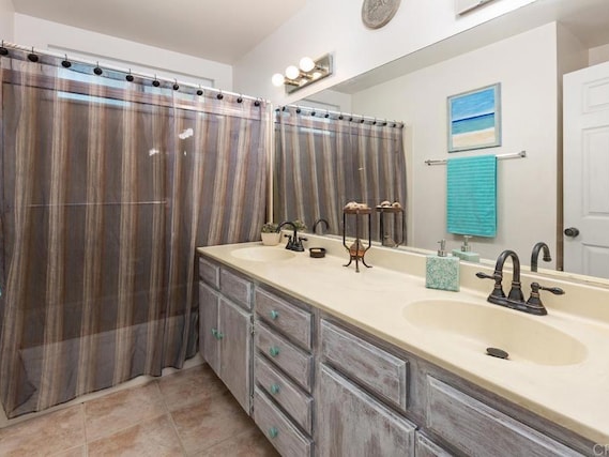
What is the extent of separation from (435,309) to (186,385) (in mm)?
1701

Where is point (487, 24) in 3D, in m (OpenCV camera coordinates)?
(0.70, -0.78, 1.24)

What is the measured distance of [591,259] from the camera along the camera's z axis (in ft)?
3.30

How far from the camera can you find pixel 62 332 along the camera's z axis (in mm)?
1813

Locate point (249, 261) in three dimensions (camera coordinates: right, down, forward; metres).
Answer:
(-0.30, 0.18, 1.75)

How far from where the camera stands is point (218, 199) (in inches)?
88.0

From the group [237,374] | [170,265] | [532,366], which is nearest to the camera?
[532,366]

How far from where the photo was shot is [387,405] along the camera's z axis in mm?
861

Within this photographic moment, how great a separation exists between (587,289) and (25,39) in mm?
3336

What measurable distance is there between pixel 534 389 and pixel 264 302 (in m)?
1.01

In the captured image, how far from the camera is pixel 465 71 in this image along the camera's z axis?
1.31 metres

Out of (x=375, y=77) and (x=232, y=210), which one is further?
(x=232, y=210)

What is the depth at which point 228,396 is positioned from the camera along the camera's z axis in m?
1.98

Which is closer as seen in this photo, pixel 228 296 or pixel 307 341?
pixel 307 341

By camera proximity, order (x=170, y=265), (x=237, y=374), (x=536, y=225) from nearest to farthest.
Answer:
(x=536, y=225), (x=237, y=374), (x=170, y=265)

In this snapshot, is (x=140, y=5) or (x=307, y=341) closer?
(x=307, y=341)

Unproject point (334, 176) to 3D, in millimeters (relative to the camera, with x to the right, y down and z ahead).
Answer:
(187, -327, 2023)

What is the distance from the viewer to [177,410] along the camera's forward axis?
1.84 metres

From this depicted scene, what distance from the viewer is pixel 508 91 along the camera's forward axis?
1169mm

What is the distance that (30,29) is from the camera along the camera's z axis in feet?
7.31

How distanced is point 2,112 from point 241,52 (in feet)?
5.91

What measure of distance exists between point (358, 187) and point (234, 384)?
1246mm

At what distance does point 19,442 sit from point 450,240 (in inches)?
89.5
